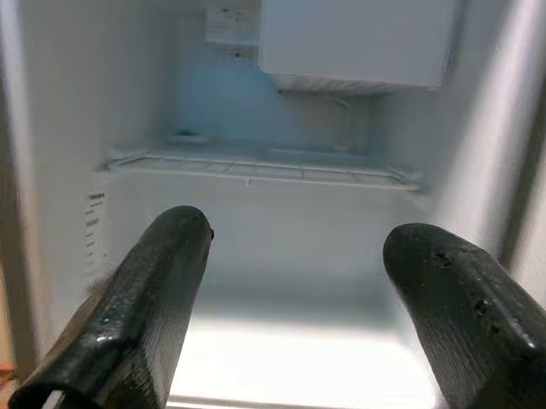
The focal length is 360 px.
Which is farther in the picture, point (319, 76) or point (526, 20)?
point (319, 76)

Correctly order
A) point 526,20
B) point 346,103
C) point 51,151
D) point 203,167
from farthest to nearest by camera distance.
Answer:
point 346,103 > point 203,167 > point 51,151 > point 526,20

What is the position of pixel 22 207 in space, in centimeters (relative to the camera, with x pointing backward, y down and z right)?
(-28.0, 0.2, -19.8)

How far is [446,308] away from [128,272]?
6.2cm

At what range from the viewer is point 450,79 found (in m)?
0.33

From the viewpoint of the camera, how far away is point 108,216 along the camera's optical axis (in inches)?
15.63

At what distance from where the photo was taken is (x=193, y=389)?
1.100 feet

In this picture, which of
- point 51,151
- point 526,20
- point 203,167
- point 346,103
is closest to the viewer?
point 526,20

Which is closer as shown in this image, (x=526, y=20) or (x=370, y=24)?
(x=526, y=20)

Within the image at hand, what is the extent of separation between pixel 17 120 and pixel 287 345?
1.086 feet

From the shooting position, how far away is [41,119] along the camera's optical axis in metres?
0.29

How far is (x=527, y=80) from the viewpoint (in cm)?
24.2

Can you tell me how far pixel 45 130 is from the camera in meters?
0.29

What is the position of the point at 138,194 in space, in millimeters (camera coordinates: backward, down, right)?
(-427, -12, -161)

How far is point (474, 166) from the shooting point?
286 millimetres

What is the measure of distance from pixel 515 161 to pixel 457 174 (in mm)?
60

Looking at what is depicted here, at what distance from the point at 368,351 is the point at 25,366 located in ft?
1.10

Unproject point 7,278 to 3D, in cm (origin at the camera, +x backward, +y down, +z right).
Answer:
(-29.4, 6.1, -21.9)

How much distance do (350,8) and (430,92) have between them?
0.12 meters

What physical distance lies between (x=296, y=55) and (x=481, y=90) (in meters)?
0.16

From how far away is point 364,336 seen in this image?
41.8 cm

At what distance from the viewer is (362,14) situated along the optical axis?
320 millimetres

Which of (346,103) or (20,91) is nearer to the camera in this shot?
(20,91)
